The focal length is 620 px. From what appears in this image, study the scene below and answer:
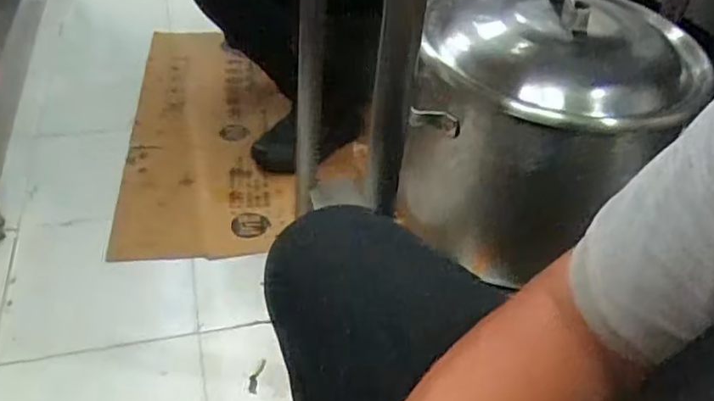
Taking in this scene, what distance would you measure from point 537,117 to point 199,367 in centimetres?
59.4

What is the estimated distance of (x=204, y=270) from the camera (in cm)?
107.0

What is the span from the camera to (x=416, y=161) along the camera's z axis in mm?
878

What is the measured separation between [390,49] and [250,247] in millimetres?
528

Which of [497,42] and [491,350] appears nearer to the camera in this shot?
[491,350]

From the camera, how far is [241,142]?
58.23 inches

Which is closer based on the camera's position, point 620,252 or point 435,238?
point 620,252

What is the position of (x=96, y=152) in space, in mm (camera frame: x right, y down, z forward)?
(-566, -105, 1328)

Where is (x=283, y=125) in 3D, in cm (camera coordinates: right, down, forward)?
(-15.9, -16.0, 132.0)

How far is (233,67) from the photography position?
1.59 meters

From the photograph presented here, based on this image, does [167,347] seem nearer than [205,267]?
Yes

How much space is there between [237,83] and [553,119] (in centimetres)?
100.9

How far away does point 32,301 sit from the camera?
3.317 ft

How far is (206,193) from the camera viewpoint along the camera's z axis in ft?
3.91

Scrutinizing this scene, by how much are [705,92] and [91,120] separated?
118.8cm

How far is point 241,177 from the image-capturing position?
123.9 cm

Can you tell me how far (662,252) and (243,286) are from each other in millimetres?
858

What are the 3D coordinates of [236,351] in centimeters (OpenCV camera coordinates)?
(-18.7, 23.3, 95.7)

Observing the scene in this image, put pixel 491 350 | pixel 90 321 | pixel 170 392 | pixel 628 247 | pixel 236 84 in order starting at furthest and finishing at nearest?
1. pixel 236 84
2. pixel 90 321
3. pixel 170 392
4. pixel 491 350
5. pixel 628 247

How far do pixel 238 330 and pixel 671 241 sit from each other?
800 mm

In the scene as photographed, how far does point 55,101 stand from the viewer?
1351 mm

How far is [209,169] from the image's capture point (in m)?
1.23

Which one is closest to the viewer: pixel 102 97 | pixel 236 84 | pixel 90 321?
pixel 90 321
